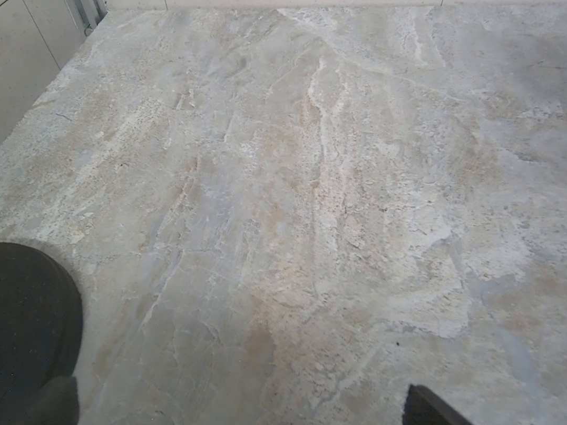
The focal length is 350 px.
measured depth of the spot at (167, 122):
25.8 cm.
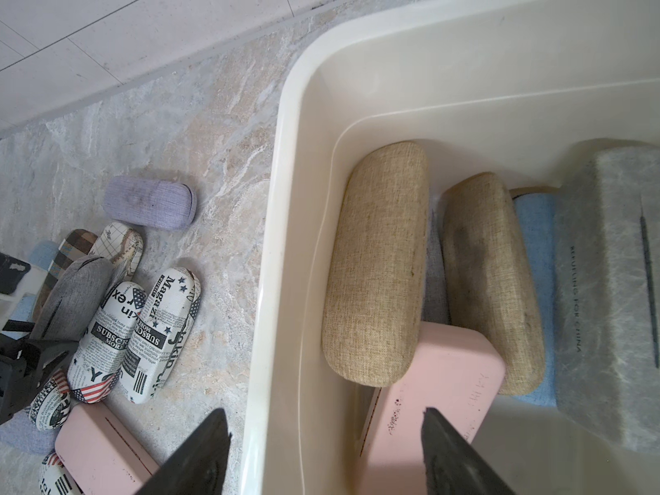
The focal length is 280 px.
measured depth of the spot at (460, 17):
14.0 cm.
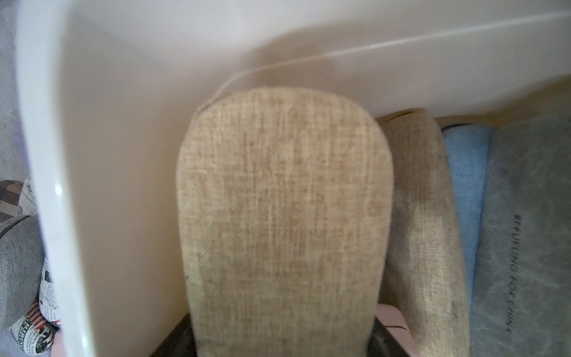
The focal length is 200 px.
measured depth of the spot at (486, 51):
7.2 cm.
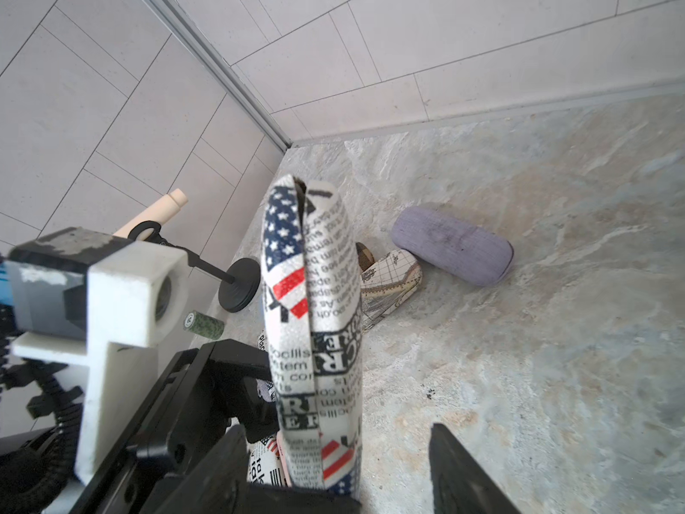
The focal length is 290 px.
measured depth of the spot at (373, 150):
59.1 cm.
